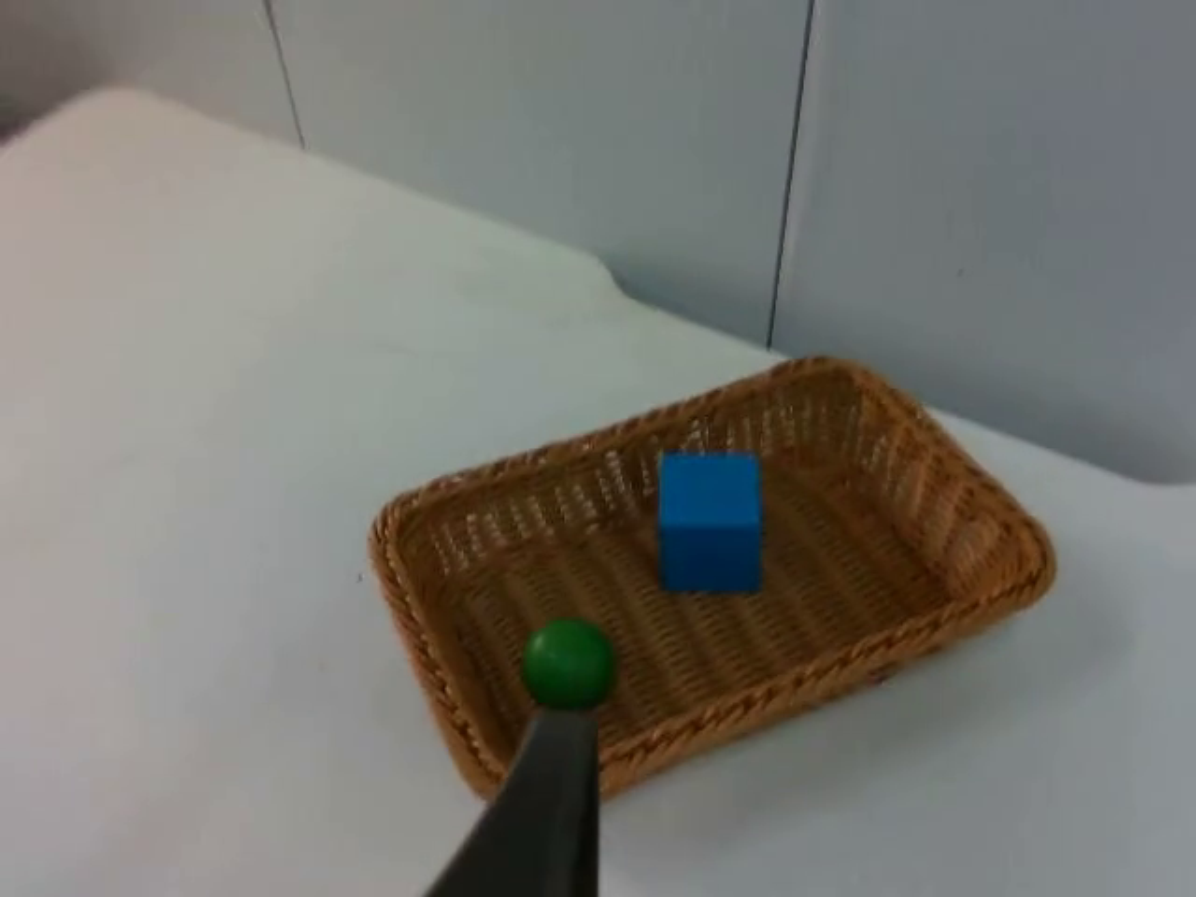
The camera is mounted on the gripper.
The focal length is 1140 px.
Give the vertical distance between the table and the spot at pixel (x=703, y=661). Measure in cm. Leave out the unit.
1.6
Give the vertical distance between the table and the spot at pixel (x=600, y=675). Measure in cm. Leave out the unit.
4.4
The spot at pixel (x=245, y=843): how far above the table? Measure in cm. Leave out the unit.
0.0
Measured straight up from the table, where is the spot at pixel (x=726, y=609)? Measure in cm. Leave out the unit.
1.5
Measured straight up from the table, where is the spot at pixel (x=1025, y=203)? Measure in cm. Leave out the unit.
13.7
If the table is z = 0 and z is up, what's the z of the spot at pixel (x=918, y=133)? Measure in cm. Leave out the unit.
16.1
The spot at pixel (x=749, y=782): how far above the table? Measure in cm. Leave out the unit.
0.0
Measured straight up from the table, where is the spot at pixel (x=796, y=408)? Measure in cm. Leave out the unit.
4.4
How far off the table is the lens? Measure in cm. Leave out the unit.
49.2
